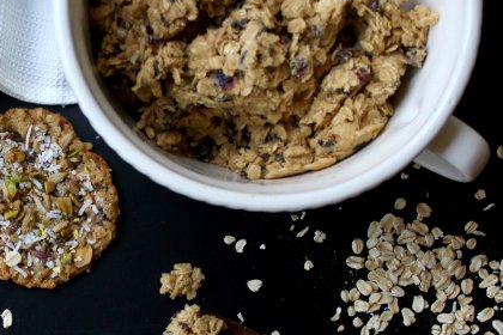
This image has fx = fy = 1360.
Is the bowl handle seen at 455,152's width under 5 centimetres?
Yes
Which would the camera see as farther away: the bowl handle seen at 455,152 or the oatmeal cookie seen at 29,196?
The oatmeal cookie
